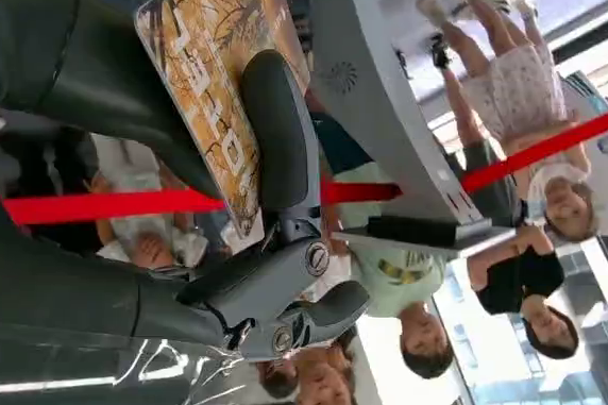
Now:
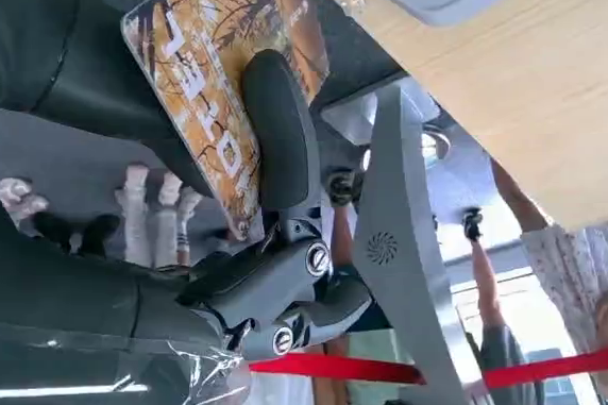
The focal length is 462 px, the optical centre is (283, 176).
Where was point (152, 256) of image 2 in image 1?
[126, 149]
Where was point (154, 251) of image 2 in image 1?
[126, 143]
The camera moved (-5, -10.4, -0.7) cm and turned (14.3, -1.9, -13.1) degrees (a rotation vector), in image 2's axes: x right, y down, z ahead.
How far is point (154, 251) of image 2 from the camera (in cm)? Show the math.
In image 1: (126, 143)
Lens distortion: small
With the camera's turn undone = (126, 143) rotated by (-14.3, 1.9, 13.1) degrees = (141, 225)
Disparity in y = 225 - 251 = -26 px
Pixels from centre = 225 - 176 = 49 px
Depth = (focal length · move down - pixels from centre · move ahead) / disparity = (462 · (-10.4) - 49 · (-0.7)) / (-26) = (-4804.8 - (-34.3)) / (-26) = -4770.5 / (-26) = 183.5 cm
